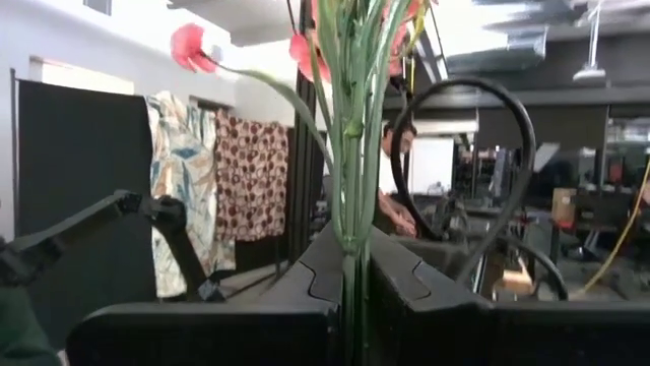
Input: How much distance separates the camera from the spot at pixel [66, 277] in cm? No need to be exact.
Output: About 208 centimetres
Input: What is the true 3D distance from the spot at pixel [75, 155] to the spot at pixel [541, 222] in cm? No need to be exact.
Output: About 426 centimetres
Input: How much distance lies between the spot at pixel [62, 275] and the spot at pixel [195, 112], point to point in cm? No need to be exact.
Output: About 159 centimetres
